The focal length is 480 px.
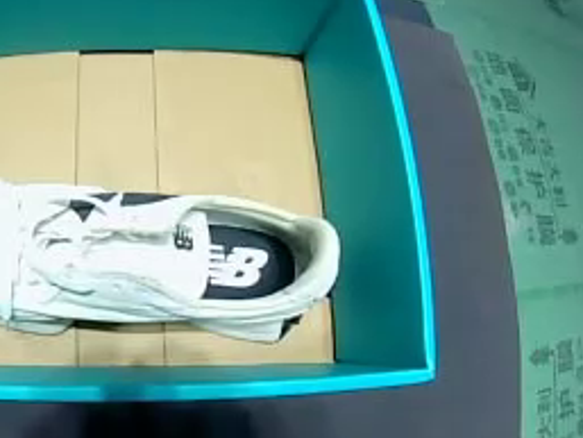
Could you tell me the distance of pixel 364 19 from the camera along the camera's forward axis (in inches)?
13.43

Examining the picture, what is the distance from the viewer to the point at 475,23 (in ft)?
5.931

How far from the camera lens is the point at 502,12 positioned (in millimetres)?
1919

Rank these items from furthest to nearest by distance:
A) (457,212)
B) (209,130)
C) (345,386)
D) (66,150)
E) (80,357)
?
(457,212) > (209,130) > (66,150) > (80,357) > (345,386)

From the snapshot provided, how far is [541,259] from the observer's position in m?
1.576

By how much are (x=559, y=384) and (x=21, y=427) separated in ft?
5.711

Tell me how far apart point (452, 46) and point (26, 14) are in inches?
18.90

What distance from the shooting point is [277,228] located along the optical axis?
32.5 centimetres

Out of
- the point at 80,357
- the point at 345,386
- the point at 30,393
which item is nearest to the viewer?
the point at 30,393

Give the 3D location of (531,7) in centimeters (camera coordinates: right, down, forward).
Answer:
(126.4, -107.0, 204.4)

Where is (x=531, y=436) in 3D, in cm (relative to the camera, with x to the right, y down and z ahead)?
(87.9, 68.2, 139.6)

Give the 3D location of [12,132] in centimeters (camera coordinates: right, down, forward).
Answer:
(-22.7, -8.0, 35.0)

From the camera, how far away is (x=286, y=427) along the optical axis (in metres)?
0.371

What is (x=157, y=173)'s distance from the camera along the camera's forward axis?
383 mm

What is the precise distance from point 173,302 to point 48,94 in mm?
233

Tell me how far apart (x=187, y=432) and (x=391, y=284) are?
193mm

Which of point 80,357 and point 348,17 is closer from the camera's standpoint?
point 80,357

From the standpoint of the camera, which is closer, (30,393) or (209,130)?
(30,393)

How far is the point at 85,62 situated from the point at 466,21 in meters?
1.812

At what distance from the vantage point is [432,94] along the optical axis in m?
0.522

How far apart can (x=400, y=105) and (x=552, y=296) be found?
1565mm

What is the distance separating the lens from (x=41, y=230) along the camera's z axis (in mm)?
264

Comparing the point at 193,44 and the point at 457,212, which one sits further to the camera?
the point at 457,212
